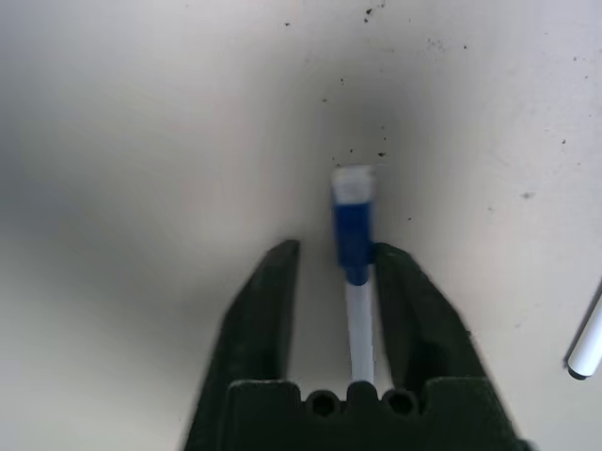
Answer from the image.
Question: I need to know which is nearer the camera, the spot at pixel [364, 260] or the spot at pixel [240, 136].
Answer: the spot at pixel [240, 136]

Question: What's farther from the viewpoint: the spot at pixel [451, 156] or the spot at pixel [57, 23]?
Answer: the spot at pixel [451, 156]

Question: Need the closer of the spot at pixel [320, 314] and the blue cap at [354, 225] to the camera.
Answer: the blue cap at [354, 225]

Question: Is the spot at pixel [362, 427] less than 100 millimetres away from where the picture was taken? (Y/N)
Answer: Y

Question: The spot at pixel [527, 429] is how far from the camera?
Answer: 192 millimetres

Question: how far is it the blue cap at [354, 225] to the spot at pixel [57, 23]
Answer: 95 millimetres

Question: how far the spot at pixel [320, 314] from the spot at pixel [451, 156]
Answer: 74 millimetres

